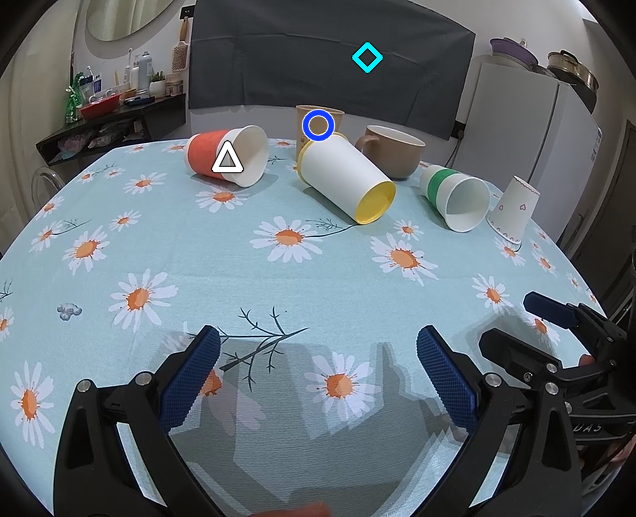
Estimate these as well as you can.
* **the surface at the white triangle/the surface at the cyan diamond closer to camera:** the surface at the white triangle
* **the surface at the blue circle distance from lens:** 11.5 inches
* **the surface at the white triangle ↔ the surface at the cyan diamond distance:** 33.7 inches
